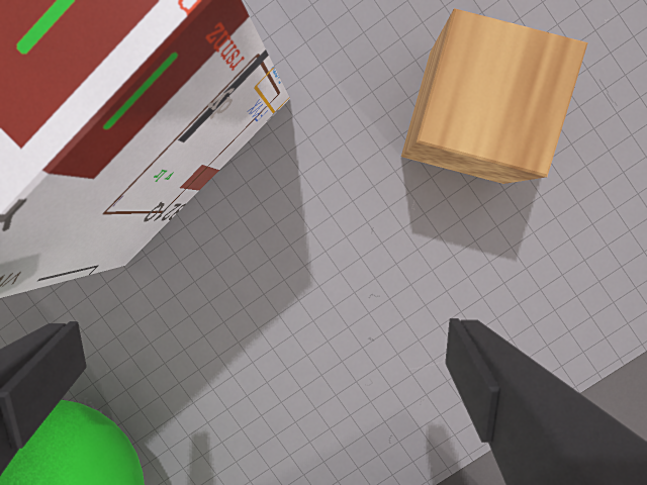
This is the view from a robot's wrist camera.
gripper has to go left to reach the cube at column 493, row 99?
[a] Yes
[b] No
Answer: [b]
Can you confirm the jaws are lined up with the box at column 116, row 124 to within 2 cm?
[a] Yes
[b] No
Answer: [b]
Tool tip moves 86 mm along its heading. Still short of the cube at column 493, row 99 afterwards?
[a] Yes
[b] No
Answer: [b]
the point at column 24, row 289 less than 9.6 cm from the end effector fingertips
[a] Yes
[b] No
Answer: [a]
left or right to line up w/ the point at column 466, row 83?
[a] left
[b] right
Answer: [b]
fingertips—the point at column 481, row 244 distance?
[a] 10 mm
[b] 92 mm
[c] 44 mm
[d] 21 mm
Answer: [b]
